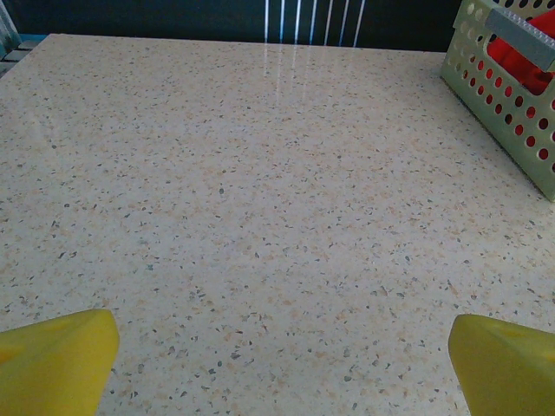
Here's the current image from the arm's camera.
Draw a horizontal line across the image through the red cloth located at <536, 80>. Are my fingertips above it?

no

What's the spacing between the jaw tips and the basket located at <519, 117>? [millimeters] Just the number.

266

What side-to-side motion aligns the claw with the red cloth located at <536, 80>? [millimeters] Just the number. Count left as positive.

-185

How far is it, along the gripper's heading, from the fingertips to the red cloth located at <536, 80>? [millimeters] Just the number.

197

